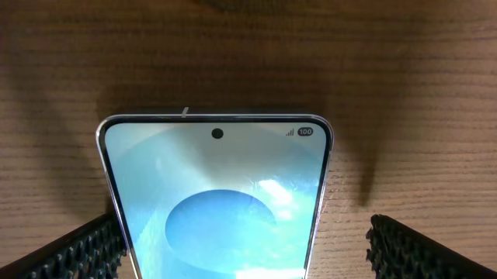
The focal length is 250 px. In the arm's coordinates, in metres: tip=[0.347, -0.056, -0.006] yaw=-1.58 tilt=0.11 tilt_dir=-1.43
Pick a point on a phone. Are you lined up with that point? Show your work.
Phone: pixel (216, 175)
Spot straight below the gripper: (247, 229)
Offset right in the picture ≈ -0.010 m
Offset up in the picture ≈ 0.027 m
Picture right, in the arm's axes = (cos(yaw), sin(yaw)) = (cos(-1.58), sin(-1.58)) = (-0.009, -1.000)
Picture up, in the arm's axes = (-sin(yaw), cos(yaw)) = (1.000, -0.009)
Move = offset right · picture right + offset up · picture up = -0.010 · (-0.009, -1.000) + 0.027 · (1.000, -0.009) = (0.027, 0.010) m
Target = tip + move = (0.347, -0.056) + (0.027, 0.010) = (0.374, -0.046) m
Distance to move = √(0.027² + 0.010²) = 0.029 m
Lined up (within 0.02 m)? 0.029 ≥ 0.02, so no
